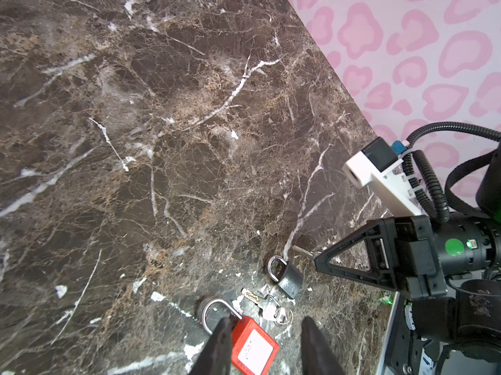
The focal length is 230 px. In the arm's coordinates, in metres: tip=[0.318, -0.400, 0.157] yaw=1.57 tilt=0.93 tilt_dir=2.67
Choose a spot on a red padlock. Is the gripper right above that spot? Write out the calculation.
Red padlock: pixel (257, 348)
Going straight down, the gripper lands at: (181, 304)
Error right in the image ≈ 0.071 m
Error up in the image ≈ -0.039 m
Image right, in the arm's axes = (cos(yaw), sin(yaw)) = (cos(1.57), sin(1.57)) = (0.001, 1.000)
Image up, in the arm's axes = (-sin(yaw), cos(yaw)) = (-1.000, 0.001)
Move = error right × image right + error up × image up = 0.071 × (0.001, 1.000) + (-0.039) × (-1.000, 0.001) = (0.039, 0.071) m
New position = tip + move = (0.318, -0.400) + (0.039, 0.071) = (0.357, -0.329) m
Length of the move = √(0.039² + 0.071²) = 0.081 m
Lined up (within 0.02 m)? 0.081 ≥ 0.02, so no
